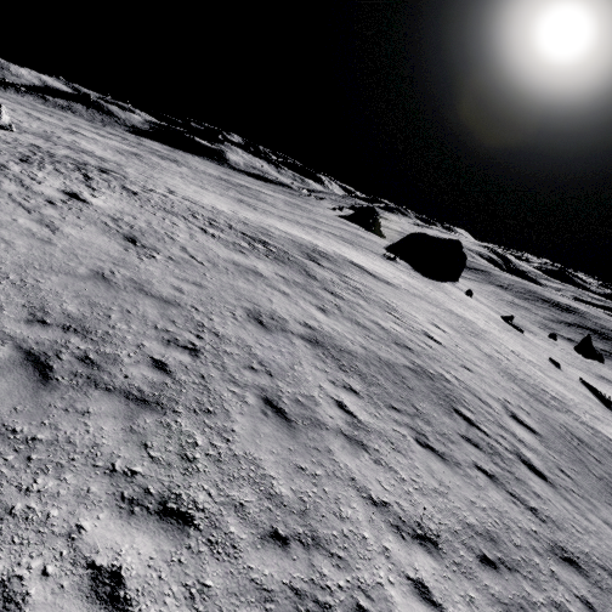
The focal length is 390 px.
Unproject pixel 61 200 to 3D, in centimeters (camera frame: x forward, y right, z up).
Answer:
(1539, -922, 406)

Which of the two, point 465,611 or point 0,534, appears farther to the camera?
point 465,611

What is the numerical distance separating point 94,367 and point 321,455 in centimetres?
431

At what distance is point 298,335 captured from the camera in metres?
11.9

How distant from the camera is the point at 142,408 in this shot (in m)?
6.72

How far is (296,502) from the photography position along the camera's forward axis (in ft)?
20.3

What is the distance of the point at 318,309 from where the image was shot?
15.4 metres

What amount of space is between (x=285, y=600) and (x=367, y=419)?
16.0 feet

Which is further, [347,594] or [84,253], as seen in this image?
[84,253]

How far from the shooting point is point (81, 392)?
258 inches

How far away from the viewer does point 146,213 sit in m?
18.7

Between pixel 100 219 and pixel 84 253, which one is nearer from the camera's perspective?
pixel 84 253

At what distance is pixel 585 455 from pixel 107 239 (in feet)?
61.1

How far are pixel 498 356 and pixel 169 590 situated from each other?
21360 mm

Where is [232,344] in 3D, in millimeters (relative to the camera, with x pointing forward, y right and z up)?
(9856, -1765, -905)

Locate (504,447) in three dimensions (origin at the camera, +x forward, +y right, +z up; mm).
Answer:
(11375, 5929, -4173)

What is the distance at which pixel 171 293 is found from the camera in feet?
36.7

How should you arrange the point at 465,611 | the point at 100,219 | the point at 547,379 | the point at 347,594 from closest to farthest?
the point at 347,594 < the point at 465,611 < the point at 100,219 < the point at 547,379

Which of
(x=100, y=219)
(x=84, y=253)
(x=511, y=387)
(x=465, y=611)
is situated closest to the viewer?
(x=465, y=611)

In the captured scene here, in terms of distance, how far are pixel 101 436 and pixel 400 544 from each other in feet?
15.7

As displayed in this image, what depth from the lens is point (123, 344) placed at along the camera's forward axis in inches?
320

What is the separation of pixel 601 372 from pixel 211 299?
63326 millimetres

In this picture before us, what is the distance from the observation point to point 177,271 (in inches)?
516
